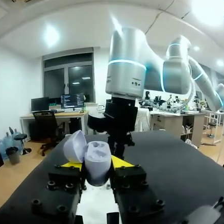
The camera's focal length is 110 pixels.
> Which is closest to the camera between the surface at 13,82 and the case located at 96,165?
Between the surface at 13,82 and the case located at 96,165, the one more in the foreground is the case located at 96,165.
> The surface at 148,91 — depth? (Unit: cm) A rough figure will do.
The surface at 148,91 sits 208 cm from the camera.
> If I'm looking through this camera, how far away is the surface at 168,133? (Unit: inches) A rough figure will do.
Along the camera's viewing axis, the surface at 168,133 is 25 in out.
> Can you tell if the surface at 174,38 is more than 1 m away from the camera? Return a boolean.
true
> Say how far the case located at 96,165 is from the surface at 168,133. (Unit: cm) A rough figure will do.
Between the case located at 96,165 and the surface at 168,133, the distance is 69 cm.
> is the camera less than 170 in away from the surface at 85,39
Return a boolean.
true
